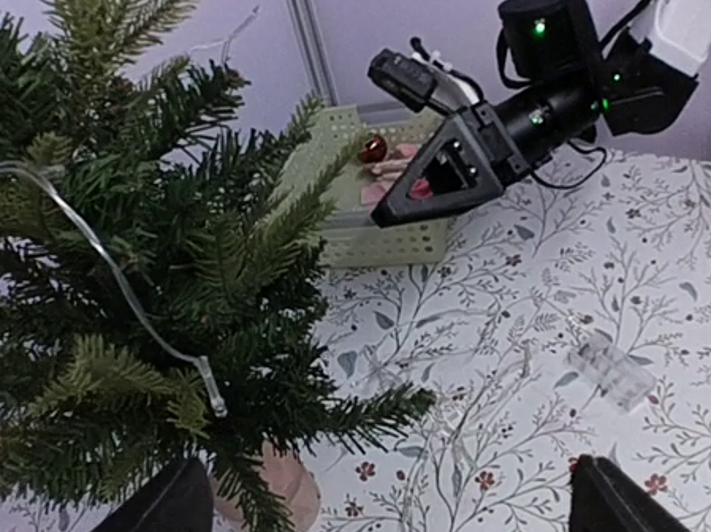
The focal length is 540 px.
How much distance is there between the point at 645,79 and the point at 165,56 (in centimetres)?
61.7

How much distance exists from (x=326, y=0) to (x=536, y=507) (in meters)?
0.827

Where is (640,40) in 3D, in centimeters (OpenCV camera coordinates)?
(21.7, -16.9, 34.6)

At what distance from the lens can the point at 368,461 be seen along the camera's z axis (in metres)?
0.428

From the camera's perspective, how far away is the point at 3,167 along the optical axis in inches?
5.83

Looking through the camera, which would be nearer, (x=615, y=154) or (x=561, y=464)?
(x=561, y=464)

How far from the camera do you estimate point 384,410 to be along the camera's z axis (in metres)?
0.263

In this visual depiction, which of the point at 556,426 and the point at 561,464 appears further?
the point at 556,426

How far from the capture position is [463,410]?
0.444 metres

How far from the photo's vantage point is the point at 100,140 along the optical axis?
19.5 cm

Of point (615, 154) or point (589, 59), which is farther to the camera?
point (615, 154)

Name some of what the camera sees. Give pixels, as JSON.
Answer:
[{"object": "string", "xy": [100, 249]}]

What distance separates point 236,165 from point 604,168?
1.856 feet

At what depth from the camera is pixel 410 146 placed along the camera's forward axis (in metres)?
0.778

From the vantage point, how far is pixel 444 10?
2.482 ft

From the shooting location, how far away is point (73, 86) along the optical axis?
0.614ft

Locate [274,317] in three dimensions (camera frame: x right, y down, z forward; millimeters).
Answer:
(-38, 24, 251)

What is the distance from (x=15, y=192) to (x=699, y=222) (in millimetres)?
633
